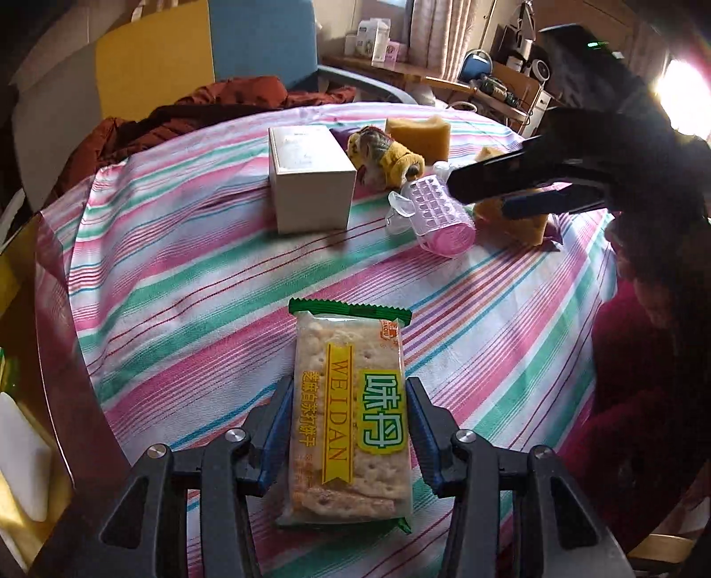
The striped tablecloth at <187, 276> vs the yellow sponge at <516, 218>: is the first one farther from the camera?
no
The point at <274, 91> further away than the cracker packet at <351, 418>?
yes
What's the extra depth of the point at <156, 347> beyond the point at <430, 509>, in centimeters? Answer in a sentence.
The offset in depth of the point at <156, 347> relative to the point at <430, 509> is 2.6 centimeters.
